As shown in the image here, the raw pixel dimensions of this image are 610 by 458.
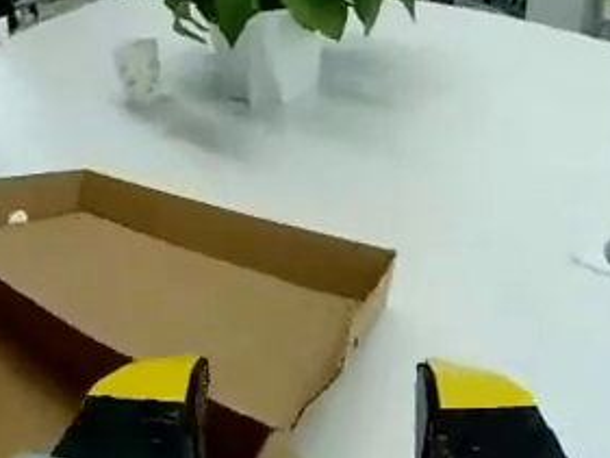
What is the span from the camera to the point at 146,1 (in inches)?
48.05

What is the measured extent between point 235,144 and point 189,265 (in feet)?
0.69

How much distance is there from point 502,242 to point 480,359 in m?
0.11

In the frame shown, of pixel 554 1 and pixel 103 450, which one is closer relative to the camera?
pixel 103 450

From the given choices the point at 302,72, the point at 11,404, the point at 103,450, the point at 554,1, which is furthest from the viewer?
the point at 554,1

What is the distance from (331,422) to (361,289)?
94 millimetres

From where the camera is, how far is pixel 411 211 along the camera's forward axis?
0.39 metres

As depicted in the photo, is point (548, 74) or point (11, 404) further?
point (548, 74)

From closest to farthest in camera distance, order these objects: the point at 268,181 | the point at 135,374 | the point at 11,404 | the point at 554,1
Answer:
the point at 135,374 → the point at 11,404 → the point at 268,181 → the point at 554,1

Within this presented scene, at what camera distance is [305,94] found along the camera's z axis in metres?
0.58

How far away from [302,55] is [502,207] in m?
0.31

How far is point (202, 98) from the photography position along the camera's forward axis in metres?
0.60

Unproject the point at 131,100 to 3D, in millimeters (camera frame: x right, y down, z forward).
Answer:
(-255, -180, 617)

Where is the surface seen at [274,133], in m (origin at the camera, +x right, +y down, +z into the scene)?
(-0.034, -0.107, 0.510)

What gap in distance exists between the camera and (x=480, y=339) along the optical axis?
28.5 centimetres

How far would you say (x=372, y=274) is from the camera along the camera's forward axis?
0.994ft

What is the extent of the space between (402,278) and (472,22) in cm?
67.3

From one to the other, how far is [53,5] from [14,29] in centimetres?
240.1

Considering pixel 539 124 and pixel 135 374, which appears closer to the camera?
pixel 135 374

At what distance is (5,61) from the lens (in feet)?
3.05

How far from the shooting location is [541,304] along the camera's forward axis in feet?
0.97

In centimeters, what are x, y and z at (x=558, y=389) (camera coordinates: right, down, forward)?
(15.6, 10.7, 24.5)

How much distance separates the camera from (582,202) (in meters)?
0.37
